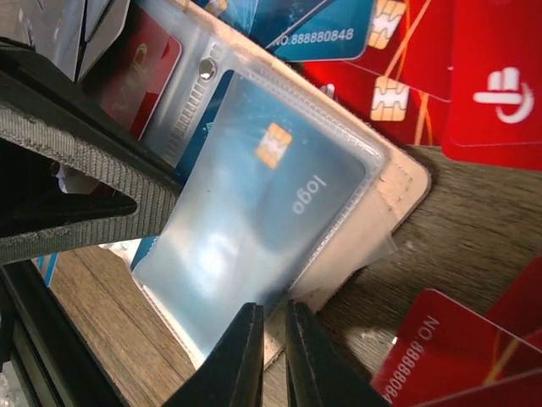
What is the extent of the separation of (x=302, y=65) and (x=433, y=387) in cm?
8.8

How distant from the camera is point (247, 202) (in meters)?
0.099

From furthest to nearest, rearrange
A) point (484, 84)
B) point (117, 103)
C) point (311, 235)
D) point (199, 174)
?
point (117, 103), point (199, 174), point (311, 235), point (484, 84)

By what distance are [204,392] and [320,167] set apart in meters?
0.056

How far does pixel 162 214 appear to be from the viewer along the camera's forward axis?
110mm

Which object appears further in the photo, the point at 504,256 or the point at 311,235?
the point at 311,235

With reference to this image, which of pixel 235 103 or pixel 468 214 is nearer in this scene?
pixel 468 214

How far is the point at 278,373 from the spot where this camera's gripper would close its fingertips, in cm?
1.9

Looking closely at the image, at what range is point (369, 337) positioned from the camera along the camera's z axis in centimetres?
8.4

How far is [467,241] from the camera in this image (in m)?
0.071

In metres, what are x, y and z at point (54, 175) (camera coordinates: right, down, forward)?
(-0.082, -0.011, 0.125)

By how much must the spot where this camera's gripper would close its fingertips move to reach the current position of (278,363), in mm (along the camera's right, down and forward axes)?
(1, 15, 6)

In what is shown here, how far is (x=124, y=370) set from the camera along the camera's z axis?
0.536ft

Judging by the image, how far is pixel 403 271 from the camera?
0.079 meters

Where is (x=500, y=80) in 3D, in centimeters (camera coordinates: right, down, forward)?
(4.5, -2.4, 6.4)

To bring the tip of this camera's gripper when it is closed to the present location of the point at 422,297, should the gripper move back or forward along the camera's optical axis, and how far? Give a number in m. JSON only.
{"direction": "back", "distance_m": 0.019}

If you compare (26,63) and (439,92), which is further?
(26,63)

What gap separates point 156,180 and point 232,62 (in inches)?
1.74

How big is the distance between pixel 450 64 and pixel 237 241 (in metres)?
0.071

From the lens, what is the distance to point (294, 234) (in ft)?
0.294

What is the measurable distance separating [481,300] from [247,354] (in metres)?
0.050

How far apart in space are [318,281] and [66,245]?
82 millimetres

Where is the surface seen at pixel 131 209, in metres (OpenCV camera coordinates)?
(-0.046, 0.002, 0.109)

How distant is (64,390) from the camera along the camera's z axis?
0.206 meters

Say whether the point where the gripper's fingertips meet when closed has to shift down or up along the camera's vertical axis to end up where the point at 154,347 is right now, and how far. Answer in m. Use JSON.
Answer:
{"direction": "down", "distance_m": 0.030}

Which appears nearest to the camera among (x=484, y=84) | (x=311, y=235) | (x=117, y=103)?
(x=484, y=84)

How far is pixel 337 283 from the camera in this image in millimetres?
86
